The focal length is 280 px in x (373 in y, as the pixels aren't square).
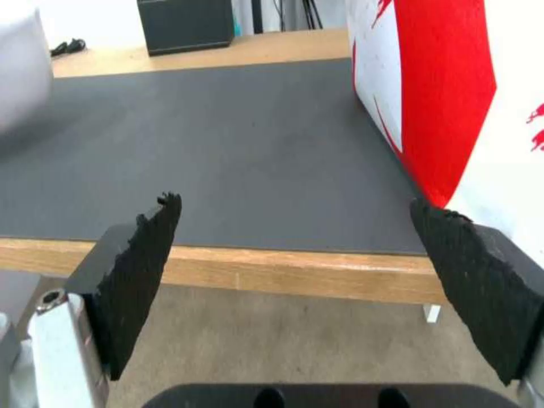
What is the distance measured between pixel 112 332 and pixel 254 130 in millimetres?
301

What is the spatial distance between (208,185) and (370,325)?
3.092 ft

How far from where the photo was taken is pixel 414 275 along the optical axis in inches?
8.13

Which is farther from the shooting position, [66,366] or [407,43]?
[407,43]

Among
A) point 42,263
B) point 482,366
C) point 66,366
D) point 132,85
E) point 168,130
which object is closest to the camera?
point 66,366

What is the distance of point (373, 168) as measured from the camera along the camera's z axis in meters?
0.287

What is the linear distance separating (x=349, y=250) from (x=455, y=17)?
13.2cm

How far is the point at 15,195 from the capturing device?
0.311 metres

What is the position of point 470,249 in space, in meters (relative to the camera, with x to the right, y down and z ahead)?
(0.067, 0.012, 0.094)

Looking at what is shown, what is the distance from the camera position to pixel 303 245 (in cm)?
22.8

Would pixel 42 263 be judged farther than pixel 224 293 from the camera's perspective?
No

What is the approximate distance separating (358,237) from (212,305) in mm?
1033

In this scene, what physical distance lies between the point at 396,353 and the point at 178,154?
0.948 meters

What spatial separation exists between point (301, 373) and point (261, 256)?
2.750ft

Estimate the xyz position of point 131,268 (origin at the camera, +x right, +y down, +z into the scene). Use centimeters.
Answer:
(-4.6, 1.6, 9.0)

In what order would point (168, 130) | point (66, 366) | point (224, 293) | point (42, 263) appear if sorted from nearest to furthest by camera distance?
point (66, 366), point (42, 263), point (168, 130), point (224, 293)

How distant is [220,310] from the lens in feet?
3.747

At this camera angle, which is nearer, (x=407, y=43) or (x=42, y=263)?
(x=407, y=43)

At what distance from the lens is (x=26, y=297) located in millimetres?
1189

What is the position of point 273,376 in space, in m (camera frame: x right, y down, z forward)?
(0.002, 0.447, 0.956)

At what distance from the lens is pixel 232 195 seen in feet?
0.911

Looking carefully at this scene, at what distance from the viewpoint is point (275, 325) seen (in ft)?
3.526

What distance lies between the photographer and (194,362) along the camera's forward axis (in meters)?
1.010
